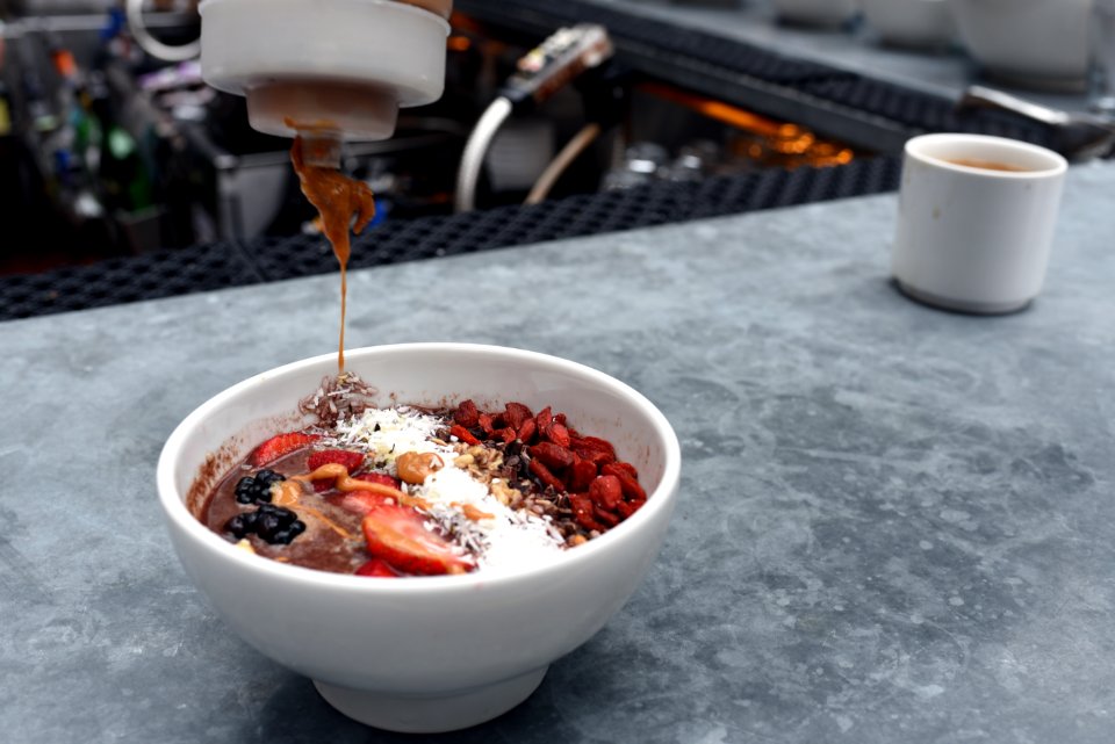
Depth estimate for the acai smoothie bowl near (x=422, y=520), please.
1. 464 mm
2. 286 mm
1
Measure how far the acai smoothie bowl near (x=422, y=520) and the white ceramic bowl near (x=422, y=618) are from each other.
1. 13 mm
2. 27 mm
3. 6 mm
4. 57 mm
4
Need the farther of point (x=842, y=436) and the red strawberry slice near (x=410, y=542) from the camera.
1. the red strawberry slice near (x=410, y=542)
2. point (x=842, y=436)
2
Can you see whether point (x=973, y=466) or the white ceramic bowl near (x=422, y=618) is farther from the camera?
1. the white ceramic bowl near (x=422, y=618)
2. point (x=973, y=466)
2
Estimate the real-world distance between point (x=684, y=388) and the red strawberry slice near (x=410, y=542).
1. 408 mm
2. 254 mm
2
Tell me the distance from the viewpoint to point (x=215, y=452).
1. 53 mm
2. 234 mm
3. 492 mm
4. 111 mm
3
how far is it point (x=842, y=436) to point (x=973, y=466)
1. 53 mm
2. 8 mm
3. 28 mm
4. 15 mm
1
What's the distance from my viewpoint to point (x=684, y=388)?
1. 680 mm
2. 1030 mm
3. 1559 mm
1
